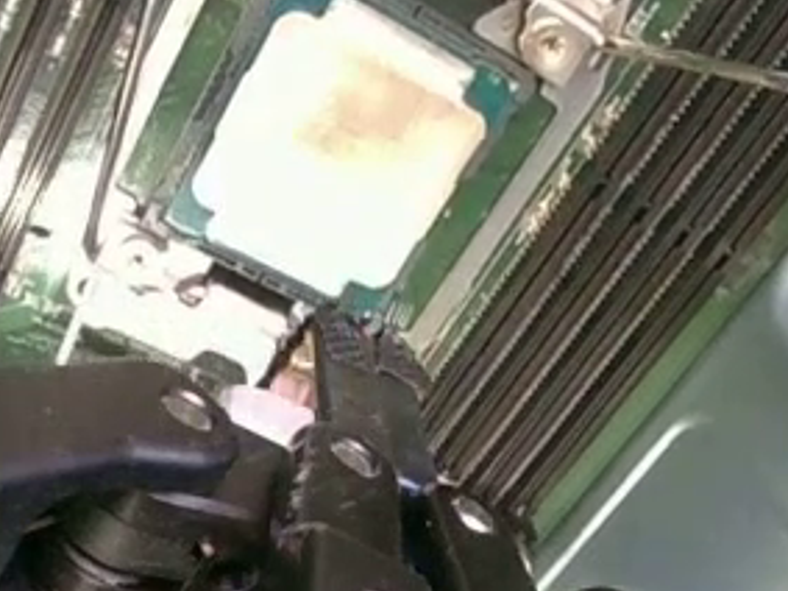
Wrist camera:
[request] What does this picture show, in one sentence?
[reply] It shows a close-up of black gripper jaws at the edge of a processor socket on a green computer motherboard.
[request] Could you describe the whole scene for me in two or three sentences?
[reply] A black gripper reaches in from the bottom of the view toward a green circuit board. A bright, square metal-topped chip sits in a socket on the board, with a brownish smudge on its surface. Rows of long dark slots run diagonally along the right side, and more slots are visible at the upper left.
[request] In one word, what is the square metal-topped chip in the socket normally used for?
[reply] Computing
[request] From where this photo was taken, how far away is the cpu @ (x=341, y=143)?
[reply] 7.8 inches.
